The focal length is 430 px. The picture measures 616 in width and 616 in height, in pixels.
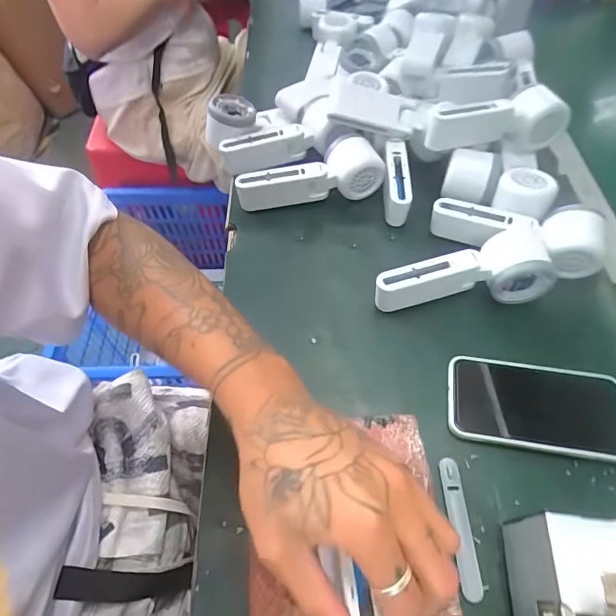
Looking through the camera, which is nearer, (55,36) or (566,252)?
(566,252)

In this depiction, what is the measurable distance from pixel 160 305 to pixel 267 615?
208 millimetres

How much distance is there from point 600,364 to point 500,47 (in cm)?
42.9

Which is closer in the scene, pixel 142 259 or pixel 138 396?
pixel 142 259

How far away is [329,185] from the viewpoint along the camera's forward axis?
48.6 centimetres

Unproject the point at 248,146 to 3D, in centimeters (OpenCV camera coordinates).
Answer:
(-7.0, -19.0, 50.4)

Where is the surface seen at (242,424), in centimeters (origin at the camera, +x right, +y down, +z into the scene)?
(-3.7, 6.7, 24.5)

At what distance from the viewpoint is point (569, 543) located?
25.0cm

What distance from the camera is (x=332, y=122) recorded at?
1.605ft

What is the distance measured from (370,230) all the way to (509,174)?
0.15 metres

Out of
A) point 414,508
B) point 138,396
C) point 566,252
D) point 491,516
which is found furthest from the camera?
point 138,396

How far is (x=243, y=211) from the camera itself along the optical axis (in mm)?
497

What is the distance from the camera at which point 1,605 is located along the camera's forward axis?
0.921ft

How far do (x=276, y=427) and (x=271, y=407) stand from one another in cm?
1.2

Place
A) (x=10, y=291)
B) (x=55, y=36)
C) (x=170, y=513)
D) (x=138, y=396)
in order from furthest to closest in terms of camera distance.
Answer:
(x=55, y=36) → (x=138, y=396) → (x=170, y=513) → (x=10, y=291)

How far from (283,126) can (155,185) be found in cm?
59.9

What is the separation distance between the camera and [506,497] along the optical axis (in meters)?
0.33

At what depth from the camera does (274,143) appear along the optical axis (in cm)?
50.8

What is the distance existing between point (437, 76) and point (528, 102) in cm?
11.1

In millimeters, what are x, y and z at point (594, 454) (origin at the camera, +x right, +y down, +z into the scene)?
(228, 117, 342)

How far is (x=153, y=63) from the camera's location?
0.82m

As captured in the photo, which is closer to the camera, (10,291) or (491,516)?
(10,291)

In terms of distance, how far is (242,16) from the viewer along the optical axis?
40.65 inches
